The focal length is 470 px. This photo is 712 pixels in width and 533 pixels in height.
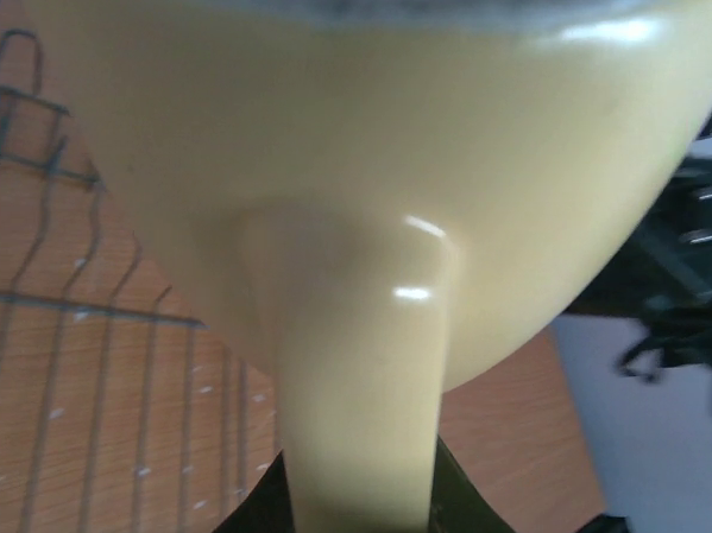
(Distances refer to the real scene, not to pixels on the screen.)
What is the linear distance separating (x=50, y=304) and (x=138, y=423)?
0.345ft

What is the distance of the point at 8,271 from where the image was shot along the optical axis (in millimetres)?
318

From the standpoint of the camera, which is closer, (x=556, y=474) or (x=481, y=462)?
(x=481, y=462)

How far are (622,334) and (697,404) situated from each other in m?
0.13

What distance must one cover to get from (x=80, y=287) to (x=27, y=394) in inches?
3.17

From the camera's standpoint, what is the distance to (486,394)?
604 mm

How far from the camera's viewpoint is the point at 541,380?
2.301 ft

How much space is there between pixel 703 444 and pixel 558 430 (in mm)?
191

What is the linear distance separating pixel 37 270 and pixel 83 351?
0.07 meters

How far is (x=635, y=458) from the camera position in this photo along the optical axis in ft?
2.29

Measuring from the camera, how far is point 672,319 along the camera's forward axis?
0.22 metres

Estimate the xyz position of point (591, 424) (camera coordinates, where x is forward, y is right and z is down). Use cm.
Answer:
(74.7, 38.3, 25.7)

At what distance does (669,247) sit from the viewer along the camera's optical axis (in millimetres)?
195

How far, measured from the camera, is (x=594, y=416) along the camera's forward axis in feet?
2.44

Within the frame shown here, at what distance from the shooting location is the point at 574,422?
0.72 metres

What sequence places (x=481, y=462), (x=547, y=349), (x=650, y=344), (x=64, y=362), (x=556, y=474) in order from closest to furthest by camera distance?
(x=650, y=344), (x=64, y=362), (x=481, y=462), (x=556, y=474), (x=547, y=349)

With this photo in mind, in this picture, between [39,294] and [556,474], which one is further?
[556,474]

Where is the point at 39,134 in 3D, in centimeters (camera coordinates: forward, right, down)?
(36.3, -24.8, -10.3)

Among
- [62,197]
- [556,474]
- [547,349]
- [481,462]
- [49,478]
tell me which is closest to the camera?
[49,478]

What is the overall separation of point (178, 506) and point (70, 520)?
6.8cm

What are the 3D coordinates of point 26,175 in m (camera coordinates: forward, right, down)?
(0.347, -0.247, -0.069)

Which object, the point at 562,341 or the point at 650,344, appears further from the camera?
the point at 562,341

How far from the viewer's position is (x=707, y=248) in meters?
0.20
